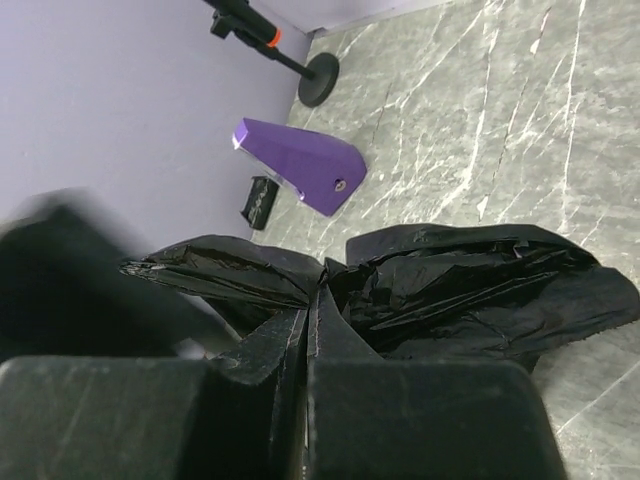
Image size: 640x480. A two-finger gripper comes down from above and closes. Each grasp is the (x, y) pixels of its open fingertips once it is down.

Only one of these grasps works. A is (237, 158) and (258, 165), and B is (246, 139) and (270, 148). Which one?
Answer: B

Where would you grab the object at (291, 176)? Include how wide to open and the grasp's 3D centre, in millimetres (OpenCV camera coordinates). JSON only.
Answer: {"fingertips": [[247, 168], [267, 112]], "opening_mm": 84, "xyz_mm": [-99, -138, 557]}

